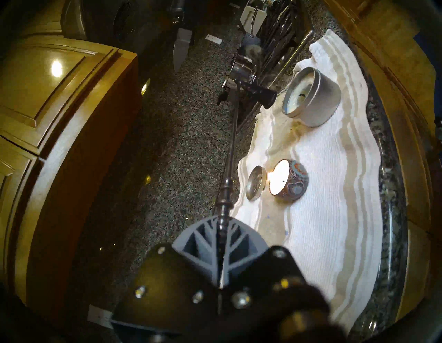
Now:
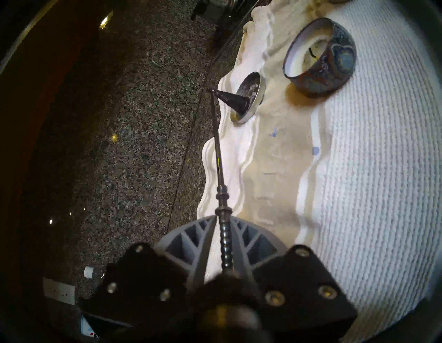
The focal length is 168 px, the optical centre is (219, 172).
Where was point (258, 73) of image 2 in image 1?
[261, 168]
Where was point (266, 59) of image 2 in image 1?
[267, 156]
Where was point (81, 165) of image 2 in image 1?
[134, 217]
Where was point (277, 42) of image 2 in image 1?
[274, 146]
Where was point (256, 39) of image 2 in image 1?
[263, 133]
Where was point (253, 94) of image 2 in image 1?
[259, 181]
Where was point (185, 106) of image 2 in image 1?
[214, 169]
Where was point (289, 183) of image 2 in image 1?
hidden
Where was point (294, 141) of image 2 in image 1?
[277, 225]
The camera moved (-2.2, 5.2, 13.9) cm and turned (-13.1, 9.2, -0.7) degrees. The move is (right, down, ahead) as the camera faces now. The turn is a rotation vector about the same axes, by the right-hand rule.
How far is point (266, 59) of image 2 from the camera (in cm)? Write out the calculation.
Match in image 1: (267, 156)
Lens distortion: too large to triangulate
Depth by eye ≈ 24.5 cm
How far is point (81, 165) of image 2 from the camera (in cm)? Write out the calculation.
Match in image 1: (134, 217)
Lens distortion: too large to triangulate
Depth by eye ≈ 42.9 cm
